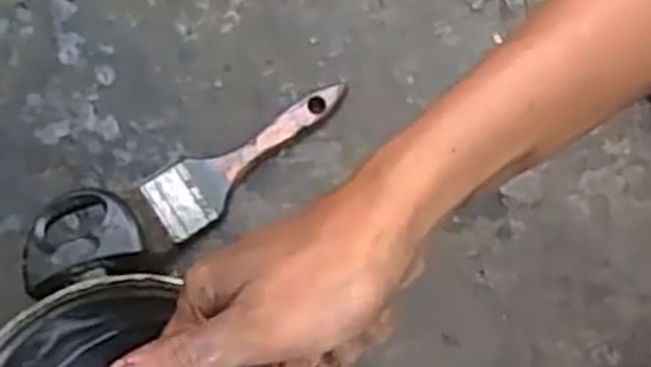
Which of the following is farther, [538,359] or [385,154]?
[538,359]

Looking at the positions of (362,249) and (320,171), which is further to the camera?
(320,171)

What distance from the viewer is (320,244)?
1.165ft

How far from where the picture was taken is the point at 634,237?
642 mm

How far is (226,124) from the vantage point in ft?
2.163

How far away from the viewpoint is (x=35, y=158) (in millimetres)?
654

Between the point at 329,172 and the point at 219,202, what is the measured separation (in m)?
0.077

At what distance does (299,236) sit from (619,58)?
13.8 centimetres

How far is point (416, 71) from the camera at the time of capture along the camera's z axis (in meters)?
0.660

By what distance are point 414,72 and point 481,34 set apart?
0.053m

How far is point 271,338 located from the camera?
343 millimetres

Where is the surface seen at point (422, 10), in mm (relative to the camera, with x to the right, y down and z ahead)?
(67, -119, 674)

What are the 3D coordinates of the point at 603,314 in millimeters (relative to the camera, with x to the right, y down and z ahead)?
(182, 85, 632)

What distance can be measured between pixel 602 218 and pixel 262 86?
24.4 centimetres

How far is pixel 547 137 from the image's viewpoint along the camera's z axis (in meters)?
0.377

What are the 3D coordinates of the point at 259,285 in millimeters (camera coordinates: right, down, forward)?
(-24, 37, 349)

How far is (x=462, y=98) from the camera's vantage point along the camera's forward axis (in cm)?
36.4

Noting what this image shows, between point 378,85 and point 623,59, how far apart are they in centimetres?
29.9

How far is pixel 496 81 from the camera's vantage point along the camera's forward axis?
1.190 feet

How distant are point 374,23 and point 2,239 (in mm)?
291

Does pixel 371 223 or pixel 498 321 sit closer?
pixel 371 223
